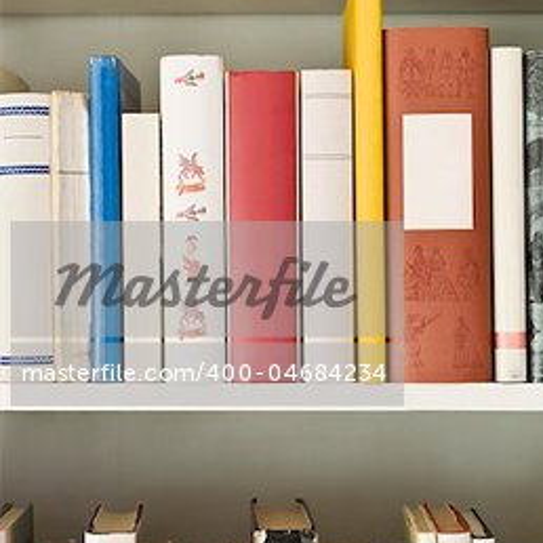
I need the actual distance from the hardcover book near (x=440, y=200) to the white book spine near (x=508, y=217), not the on-screen one. (in m) Number only. 0.05
Does the white book spine near (x=508, y=217) sit beyond the 2.3 m mark from the camera? (yes/no) no
What's the distance from my viewpoint to the tall yellow book near (x=367, y=167)? (in m) Number only. 1.32
From the camera, how far is the surface at (x=200, y=520)? (in m) Number only. 1.53
